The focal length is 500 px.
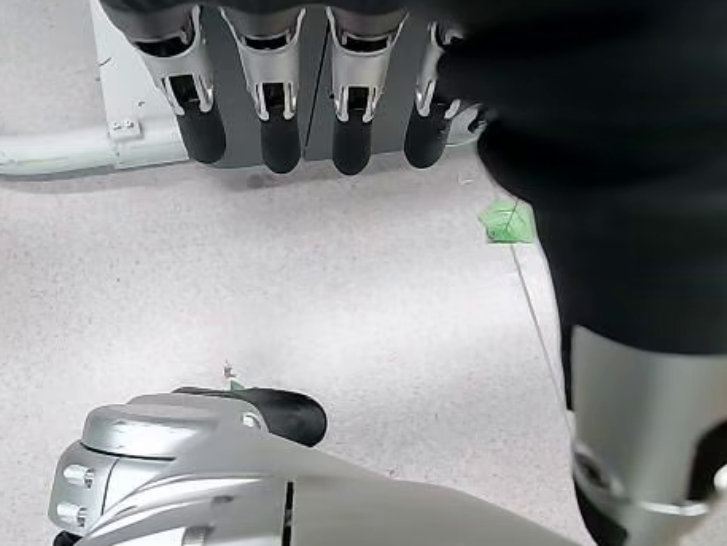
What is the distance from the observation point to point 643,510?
0.083m

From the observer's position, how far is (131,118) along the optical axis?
532 mm

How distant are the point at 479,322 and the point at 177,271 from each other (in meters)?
0.357

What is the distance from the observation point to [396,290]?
593mm

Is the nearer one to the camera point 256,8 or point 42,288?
point 256,8

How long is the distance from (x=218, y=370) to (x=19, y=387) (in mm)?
204

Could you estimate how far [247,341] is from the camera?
546 mm

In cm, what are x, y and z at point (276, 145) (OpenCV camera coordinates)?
(-3.4, -4.8, 19.3)

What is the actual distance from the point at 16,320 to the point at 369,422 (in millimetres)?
397

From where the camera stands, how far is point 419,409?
1.830ft

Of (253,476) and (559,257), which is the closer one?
(559,257)

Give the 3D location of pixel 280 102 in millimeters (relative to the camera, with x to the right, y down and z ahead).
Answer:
(-29, -58, 176)

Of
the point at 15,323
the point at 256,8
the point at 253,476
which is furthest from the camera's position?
the point at 15,323

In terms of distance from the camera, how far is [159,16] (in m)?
0.099

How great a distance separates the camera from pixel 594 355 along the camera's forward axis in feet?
0.248

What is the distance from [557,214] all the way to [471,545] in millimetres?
66

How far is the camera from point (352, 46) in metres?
0.150

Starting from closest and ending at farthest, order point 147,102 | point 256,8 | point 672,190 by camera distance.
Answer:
point 672,190
point 256,8
point 147,102

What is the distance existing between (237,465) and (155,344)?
0.372 meters

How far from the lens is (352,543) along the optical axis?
9.1 cm

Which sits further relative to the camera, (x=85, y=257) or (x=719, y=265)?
(x=85, y=257)

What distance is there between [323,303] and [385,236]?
0.113m

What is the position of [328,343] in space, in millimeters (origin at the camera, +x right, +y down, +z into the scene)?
(-40, 81, 562)
